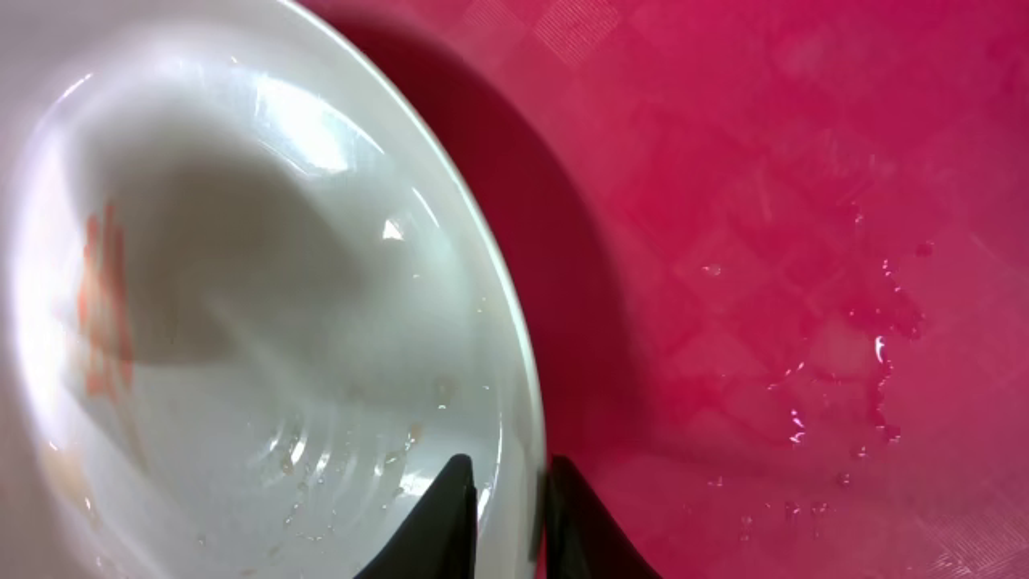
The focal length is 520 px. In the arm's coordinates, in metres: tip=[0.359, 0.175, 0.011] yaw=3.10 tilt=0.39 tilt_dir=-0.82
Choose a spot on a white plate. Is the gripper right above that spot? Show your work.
White plate: at (233, 457)
Where the gripper would land: (521, 456)
Offset right in the image: about -0.077 m
Offset up in the image: about -0.015 m
Image right, in the arm's axes = (cos(yaw), sin(yaw)) = (cos(3.10), sin(3.10)) = (-0.999, 0.042)
Image up, in the arm's axes = (-sin(yaw), cos(yaw)) = (-0.042, -0.999)
Move = offset right * image right + offset up * image up = -0.077 * (-0.999, 0.042) + (-0.015) * (-0.042, -0.999) = (0.078, 0.012) m
Target = tip + move = (0.359, 0.175) + (0.078, 0.012) = (0.437, 0.187) m
Length of the move = sqrt(0.078^2 + 0.012^2) = 0.079 m
Lined up (within 0.02 m)? 0.079 >= 0.02, so no
